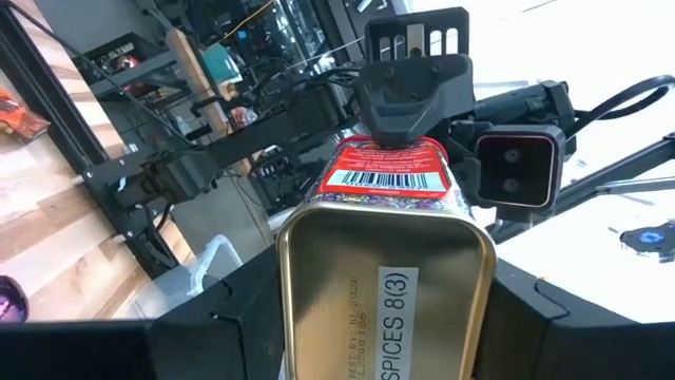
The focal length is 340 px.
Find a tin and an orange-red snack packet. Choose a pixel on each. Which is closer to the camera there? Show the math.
Tin: at (387, 258), depth ~ 7.9 cm
Orange-red snack packet: at (24, 126), depth ~ 43.3 cm
Comparison: 7.9 < 43.3
Closer: tin
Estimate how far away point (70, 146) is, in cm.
51.2
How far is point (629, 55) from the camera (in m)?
2.511
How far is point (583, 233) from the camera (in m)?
2.596
